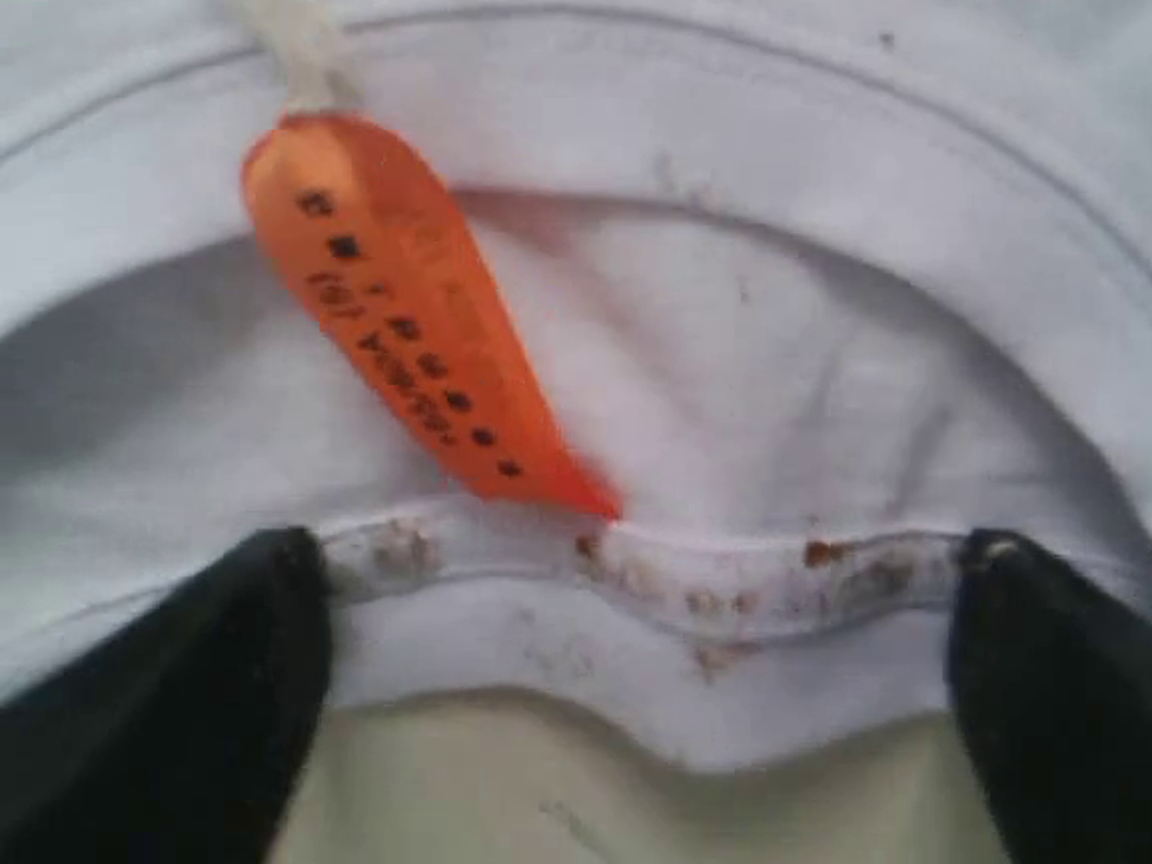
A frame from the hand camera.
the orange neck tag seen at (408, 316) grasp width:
16 mm
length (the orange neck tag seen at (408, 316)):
50 mm
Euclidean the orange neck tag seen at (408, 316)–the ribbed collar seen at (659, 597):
46 mm
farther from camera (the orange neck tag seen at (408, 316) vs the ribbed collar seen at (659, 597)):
the ribbed collar
